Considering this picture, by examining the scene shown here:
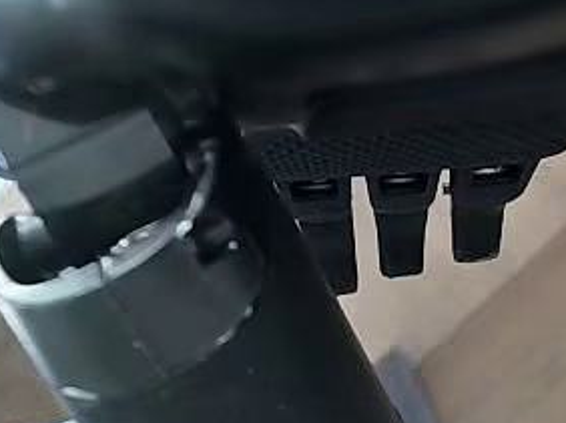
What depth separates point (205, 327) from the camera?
5.4 cm

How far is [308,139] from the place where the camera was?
2.73 inches

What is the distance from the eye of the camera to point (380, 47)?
0.053m

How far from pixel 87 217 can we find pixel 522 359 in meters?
0.470

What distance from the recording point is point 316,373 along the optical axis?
2.27 inches

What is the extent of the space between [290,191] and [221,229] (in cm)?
5.4

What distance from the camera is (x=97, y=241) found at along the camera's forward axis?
0.057 m

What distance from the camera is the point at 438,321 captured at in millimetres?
585

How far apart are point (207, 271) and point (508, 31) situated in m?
0.031

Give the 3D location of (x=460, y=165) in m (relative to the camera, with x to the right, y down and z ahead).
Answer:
(0.023, -0.006, 0.079)

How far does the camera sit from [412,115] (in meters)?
0.064

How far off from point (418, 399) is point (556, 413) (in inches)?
6.87

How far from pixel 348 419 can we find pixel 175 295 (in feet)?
0.072

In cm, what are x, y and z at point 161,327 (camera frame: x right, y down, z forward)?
(-1.1, 1.0, 5.4)

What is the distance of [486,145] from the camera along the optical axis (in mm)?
73

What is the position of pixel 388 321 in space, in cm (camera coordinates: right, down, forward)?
(10.3, 10.7, 58.7)

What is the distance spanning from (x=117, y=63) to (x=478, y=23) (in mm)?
29

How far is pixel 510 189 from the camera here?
12.3 centimetres
